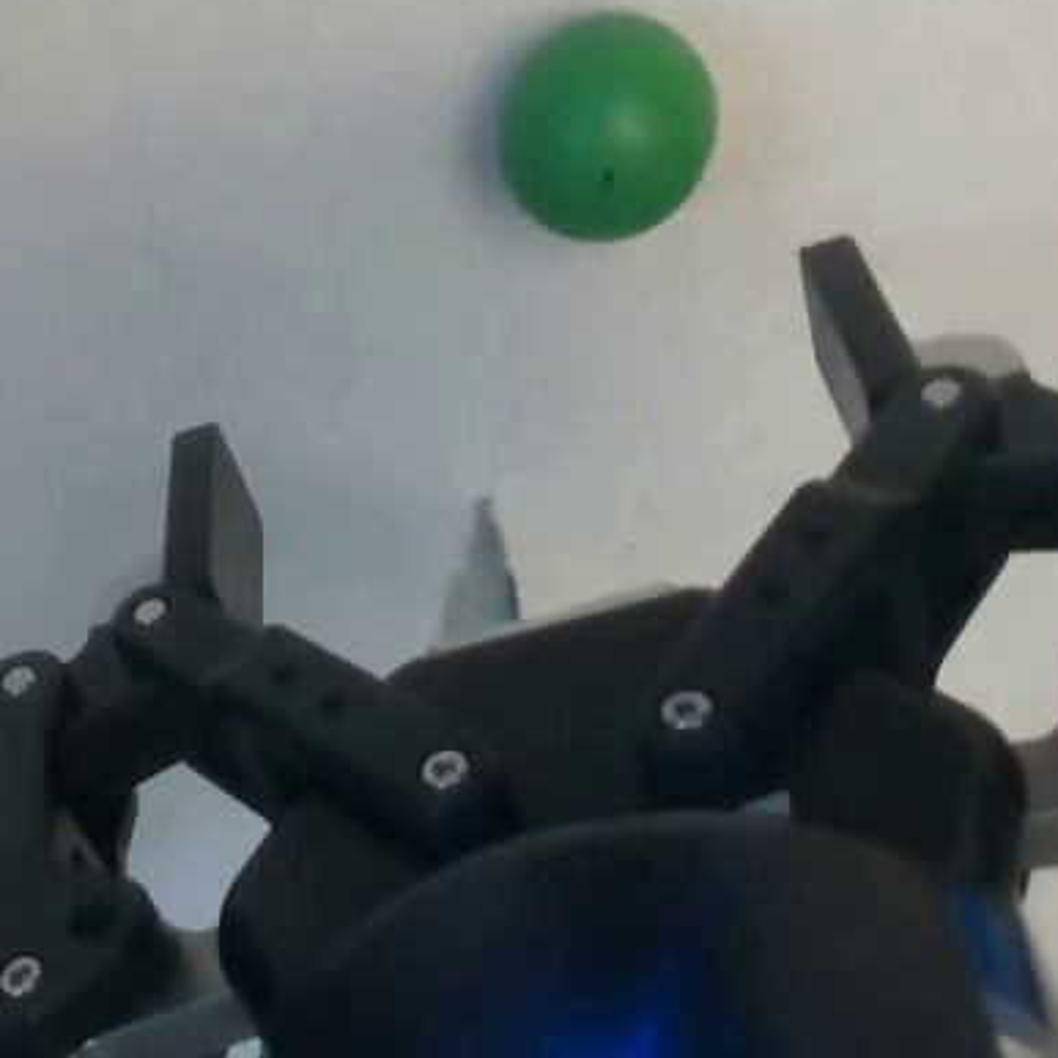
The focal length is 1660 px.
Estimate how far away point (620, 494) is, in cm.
43.1
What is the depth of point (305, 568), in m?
0.452
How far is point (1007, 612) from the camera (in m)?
0.453
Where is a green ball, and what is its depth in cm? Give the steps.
Pixel: (609, 111)
Endpoints: (514, 79), (700, 172)
Size in pixels = sqrt((700 - 514)^2 + (172 - 79)^2) = 208 px
Physical size: about 4.1 cm
Depth = focal length * physical size / size in pixels = 1660 * 4.1 / 208 = 32.7 cm
